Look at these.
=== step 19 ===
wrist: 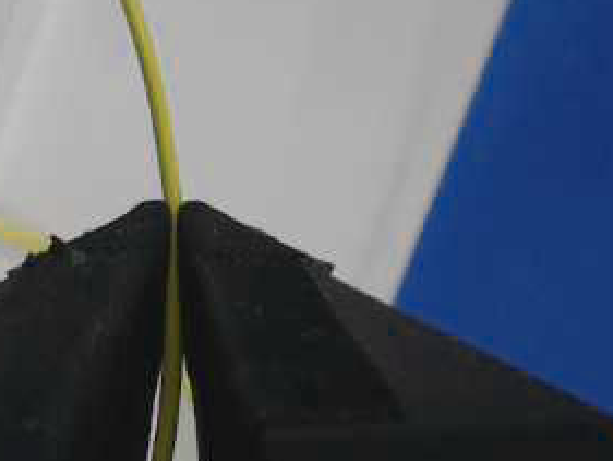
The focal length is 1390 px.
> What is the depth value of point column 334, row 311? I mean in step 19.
11.1 cm
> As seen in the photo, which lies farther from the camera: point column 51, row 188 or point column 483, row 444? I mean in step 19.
point column 51, row 188
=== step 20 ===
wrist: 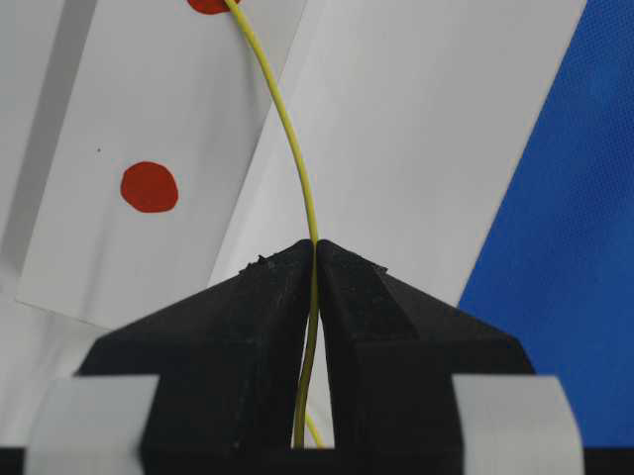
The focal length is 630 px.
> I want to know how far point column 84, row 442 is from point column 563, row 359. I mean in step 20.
22.3 cm
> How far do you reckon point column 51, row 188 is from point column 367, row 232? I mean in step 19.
6.4 cm
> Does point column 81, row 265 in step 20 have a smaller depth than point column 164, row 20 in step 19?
yep
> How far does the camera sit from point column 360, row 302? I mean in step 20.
10.1 cm
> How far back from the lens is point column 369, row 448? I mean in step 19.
7.8 cm
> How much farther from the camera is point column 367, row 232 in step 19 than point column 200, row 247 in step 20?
8.0 cm
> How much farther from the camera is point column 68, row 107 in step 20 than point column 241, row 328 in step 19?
7.8 cm
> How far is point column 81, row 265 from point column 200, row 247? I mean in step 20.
3.7 cm
